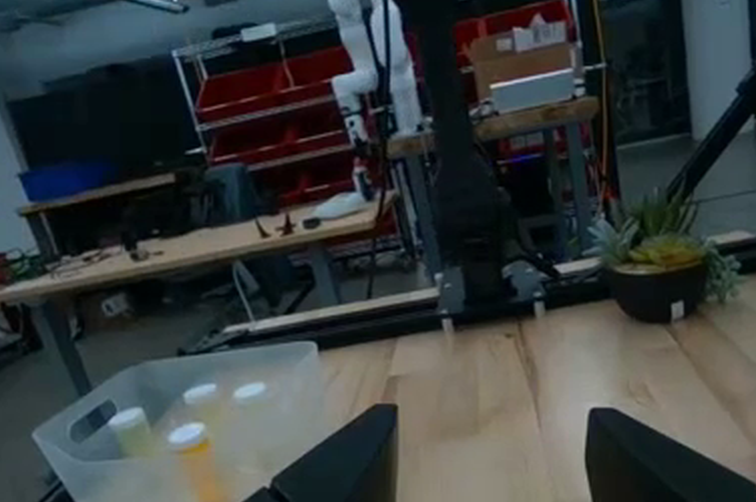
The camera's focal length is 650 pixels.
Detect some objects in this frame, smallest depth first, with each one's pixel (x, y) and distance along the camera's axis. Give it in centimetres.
- potted succulent plant: [654, 268]; 64.0 cm
- cardboard box: [521, 53]; 241.6 cm
- red storage bin: [310, 75]; 403.1 cm
- red storage bin: [224, 97]; 406.4 cm

